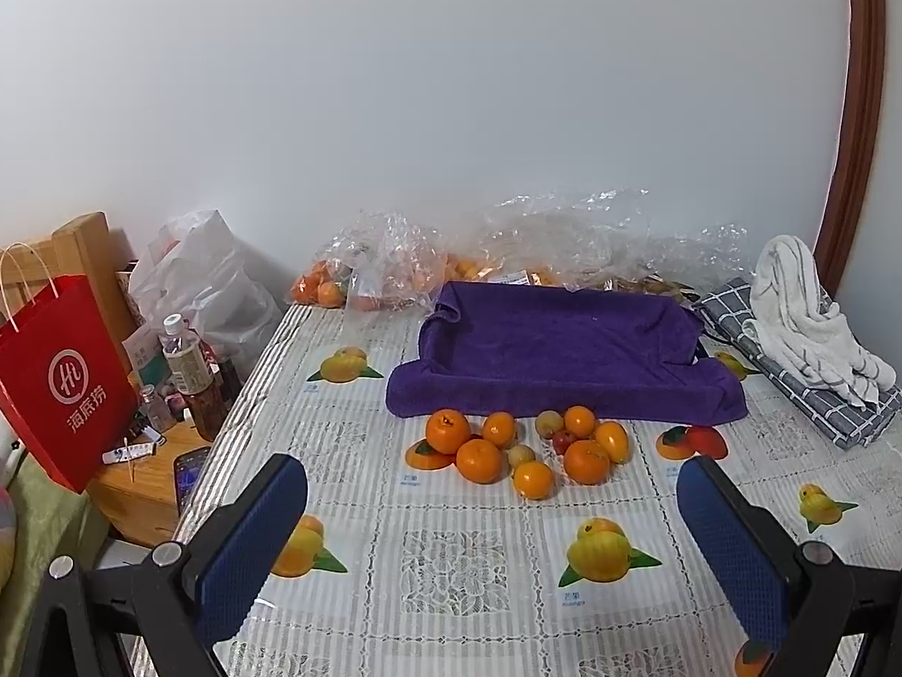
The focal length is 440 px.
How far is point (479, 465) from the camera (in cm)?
36.4
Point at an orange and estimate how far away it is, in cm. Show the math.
Pixel: (446, 431)
Opposite edges: (432, 446), (461, 414)
Apparent span = sqrt((461 - 432)^2 + (446 - 414)^2) = 43 px
Actual span ≈ 3.9 cm
Distance = focal length * actual span / apparent span = 440 * 3.9 / 43 = 39.9 cm
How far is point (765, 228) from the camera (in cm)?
69.5
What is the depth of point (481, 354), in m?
0.523
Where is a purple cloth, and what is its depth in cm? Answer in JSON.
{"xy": [498, 347], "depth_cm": 53.8}
